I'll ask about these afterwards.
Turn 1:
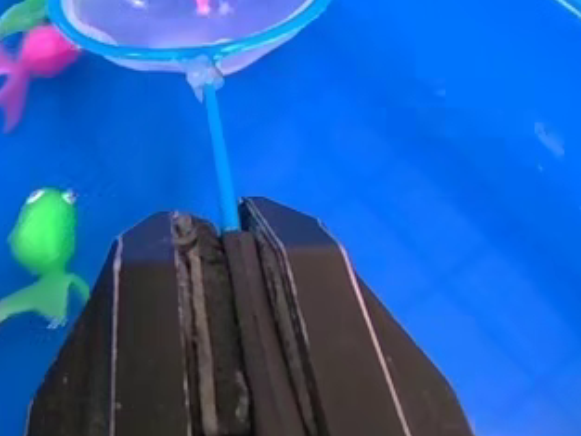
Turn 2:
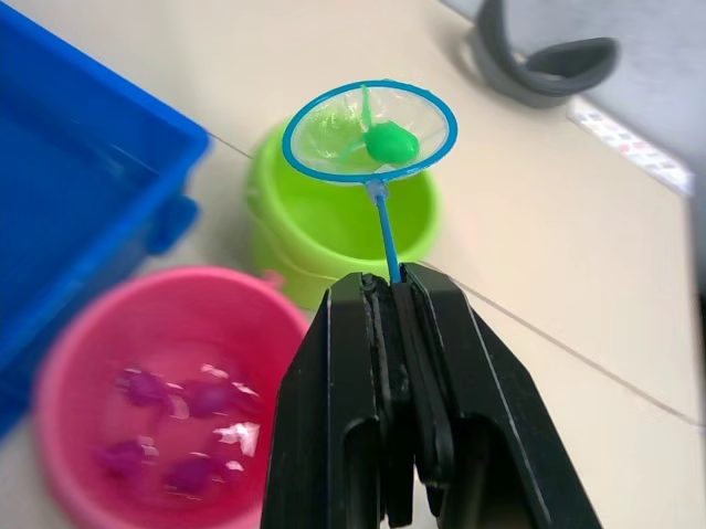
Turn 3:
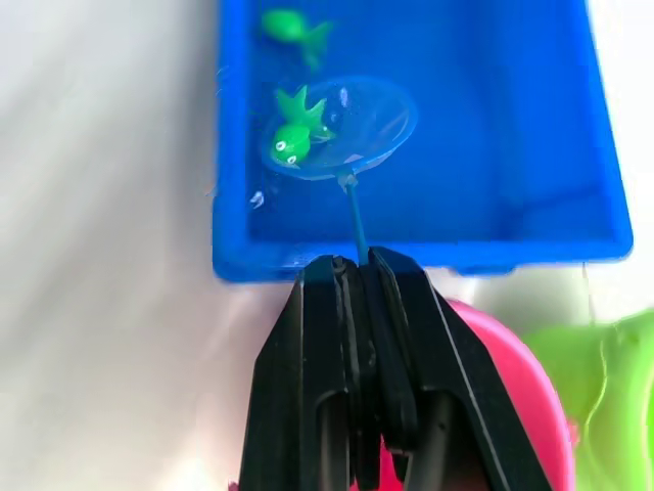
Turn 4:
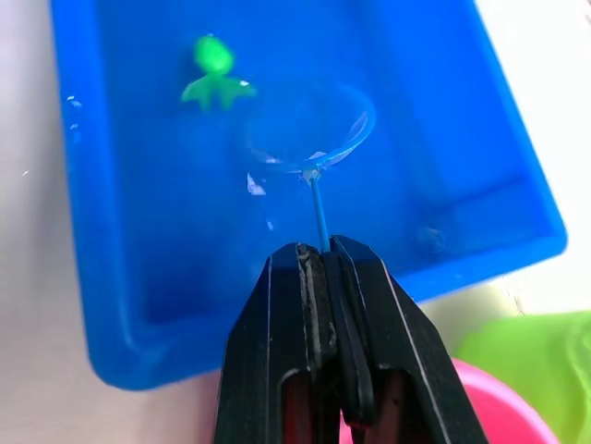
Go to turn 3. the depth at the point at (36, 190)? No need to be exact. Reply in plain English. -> As far as I can tell, the point at (36, 190) is 204 millimetres from the camera.
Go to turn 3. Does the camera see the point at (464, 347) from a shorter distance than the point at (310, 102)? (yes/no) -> Yes.
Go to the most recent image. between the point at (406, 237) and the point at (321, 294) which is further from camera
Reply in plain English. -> Given the point at (406, 237) and the point at (321, 294), the farther one from the lens is the point at (406, 237).
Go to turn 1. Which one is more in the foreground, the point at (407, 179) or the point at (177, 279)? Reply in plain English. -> Between the point at (407, 179) and the point at (177, 279), the one closer to the camera is the point at (177, 279).
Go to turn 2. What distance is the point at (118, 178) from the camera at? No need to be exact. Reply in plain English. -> The camera sees the point at (118, 178) at a depth of 295 millimetres.
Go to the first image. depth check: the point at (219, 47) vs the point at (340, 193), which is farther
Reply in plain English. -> Checking the point at (219, 47) against the point at (340, 193), the farther from the camera turns out to be the point at (340, 193).
